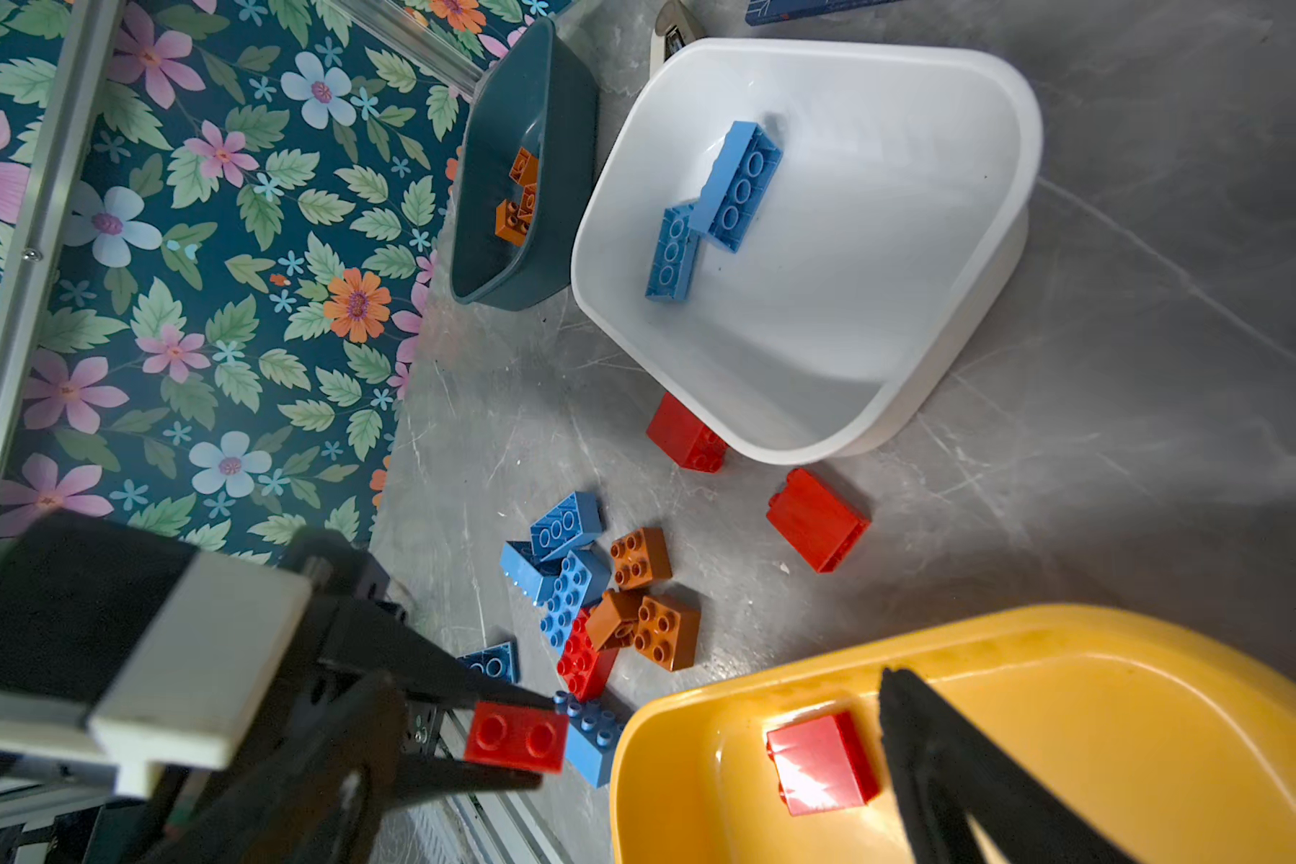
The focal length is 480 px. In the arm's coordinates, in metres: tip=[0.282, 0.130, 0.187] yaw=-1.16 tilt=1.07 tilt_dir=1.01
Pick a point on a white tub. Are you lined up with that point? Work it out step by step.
White tub: pixel (822, 326)
Where the gripper would land if it went straight down: (859, 652)
Offset right in the image ≈ -0.018 m
Offset up in the image ≈ 0.149 m
Image right, in the arm's axes = (cos(yaw), sin(yaw)) = (cos(-1.16), sin(-1.16)) = (0.399, -0.917)
Image up, in the arm's axes = (-sin(yaw), cos(yaw)) = (0.917, 0.399)
Move = offset right × image right + offset up × image up = -0.018 × (0.399, -0.917) + 0.149 × (0.917, 0.399) = (0.129, 0.076) m
Goal = tip + move = (0.282, 0.130) + (0.129, 0.076) = (0.411, 0.206) m
Length of the move = √(0.129² + 0.076²) = 0.150 m
Lined up (within 0.02 m)? 0.150 ≥ 0.02, so no
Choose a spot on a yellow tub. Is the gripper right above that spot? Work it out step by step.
Yellow tub: pixel (1149, 722)
Where the gripper would land if it went straight down: (859, 652)
Offset right in the image ≈ 0.065 m
Offset up in the image ≈ -0.021 m
Image right, in the arm's axes = (cos(yaw), sin(yaw)) = (cos(-1.16), sin(-1.16)) = (0.399, -0.917)
Image up, in the arm's axes = (-sin(yaw), cos(yaw)) = (0.917, 0.399)
Move = offset right × image right + offset up × image up = 0.065 × (0.399, -0.917) + (-0.021) × (0.917, 0.399) = (0.007, -0.068) m
Goal = tip + move = (0.282, 0.130) + (0.007, -0.068) = (0.289, 0.062) m
Length of the move = √(0.007² + (-0.068)²) = 0.068 m
Lined up (within 0.02 m)? 0.068 ≥ 0.02, so no
